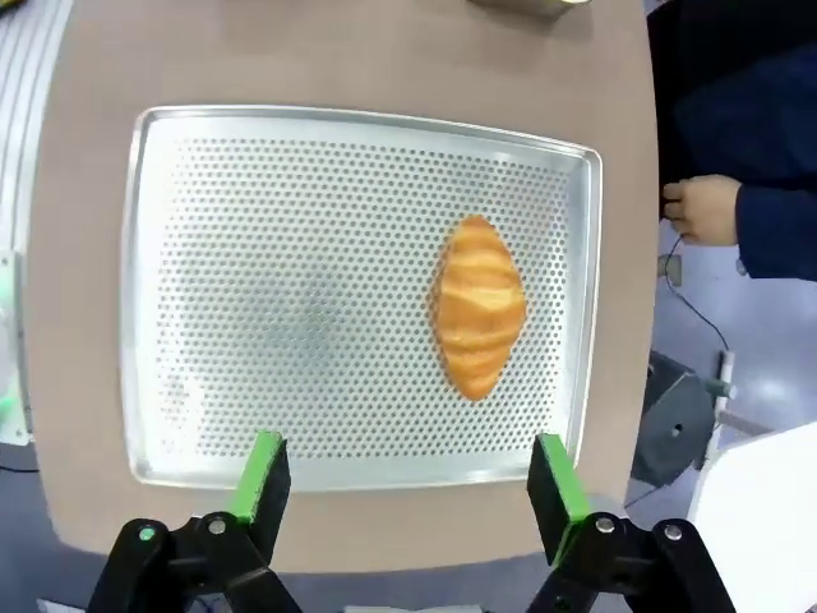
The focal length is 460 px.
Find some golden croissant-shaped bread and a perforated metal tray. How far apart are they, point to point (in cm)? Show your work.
Golden croissant-shaped bread: at (480, 296), depth ~ 33.5 cm
Perforated metal tray: at (287, 229), depth ~ 34.7 cm
Difference across the image ~ 15.6 cm
Depth difference = 34.7 - 33.5 = 1.2 cm
Straight-line distance = sqrt(difference across the image**2 + depth difference**2) = sqrt(15.6**2 + 1.2**2) = 15.6 cm
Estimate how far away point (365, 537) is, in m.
0.387
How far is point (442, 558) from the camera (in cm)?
40.5
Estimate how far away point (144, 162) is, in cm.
31.6
